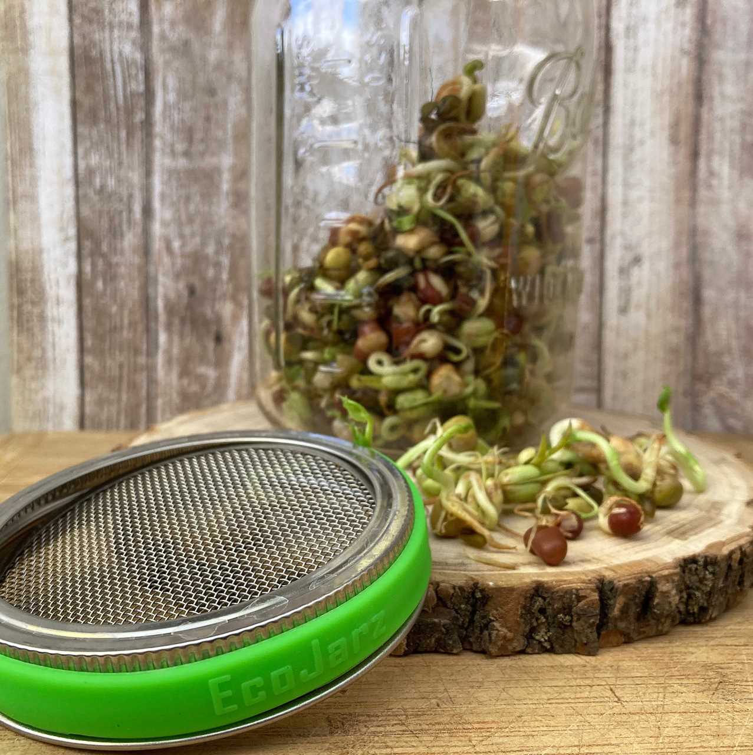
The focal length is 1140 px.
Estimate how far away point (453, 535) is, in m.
0.27
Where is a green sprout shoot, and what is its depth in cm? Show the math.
Position in the image: (680, 446)
Endpoints: (659, 396), (700, 492)
Size in pixels = √((700 − 659)² + (492 − 396)²) = 104 px
True size ≈ 2.8 cm
Distance from the camera = focal length × true size / size in pixels = 1140 × 2.8 / 104 = 30.7 cm
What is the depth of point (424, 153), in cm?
30.6
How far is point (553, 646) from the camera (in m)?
0.26
